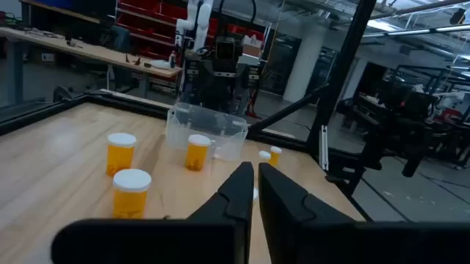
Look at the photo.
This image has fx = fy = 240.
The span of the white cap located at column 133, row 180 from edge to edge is 4.3 cm.
